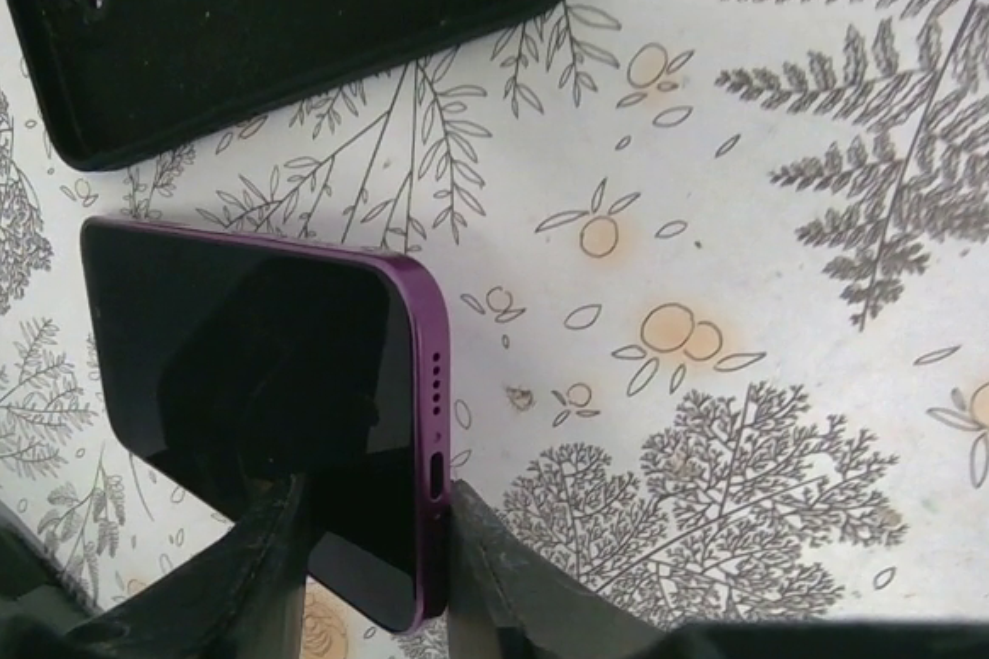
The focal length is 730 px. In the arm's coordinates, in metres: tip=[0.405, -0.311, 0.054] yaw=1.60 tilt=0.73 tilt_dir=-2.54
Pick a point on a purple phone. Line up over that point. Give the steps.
Purple phone: at (254, 371)
Where the gripper would land: (380, 495)
Offset right in the image: about -0.036 m
Offset up in the image: about 0.021 m
Image right, in the arm's axes = (cos(yaw), sin(yaw)) = (cos(1.60), sin(1.60)) = (-0.029, 1.000)
Image up, in the arm's axes = (-sin(yaw), cos(yaw)) = (-1.000, -0.029)
Move = offset right * image right + offset up * image up = -0.036 * (-0.029, 1.000) + 0.021 * (-1.000, -0.029) = (-0.020, -0.037) m
New position = tip + move = (0.405, -0.311) + (-0.020, -0.037) = (0.385, -0.348) m
Distance to move = sqrt((-0.020)^2 + (-0.037)^2) = 0.042 m
Already lined up (within 0.02 m)? 0.042 >= 0.02, so no
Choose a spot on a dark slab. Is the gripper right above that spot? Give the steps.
Dark slab: at (230, 46)
Where the gripper would land: (380, 495)
Offset right in the image: about -0.057 m
Offset up in the image: about 0.095 m
Image right, in the arm's axes = (cos(yaw), sin(yaw)) = (cos(1.60), sin(1.60)) = (-0.029, 1.000)
Image up, in the arm's axes = (-sin(yaw), cos(yaw)) = (-1.000, -0.029)
Move = offset right * image right + offset up * image up = -0.057 * (-0.029, 1.000) + 0.095 * (-1.000, -0.029) = (-0.093, -0.060) m
New position = tip + move = (0.405, -0.311) + (-0.093, -0.060) = (0.312, -0.371) m
Distance to move = sqrt((-0.093)^2 + (-0.060)^2) = 0.111 m
Lined up (within 0.02 m)? 0.111 >= 0.02, so no
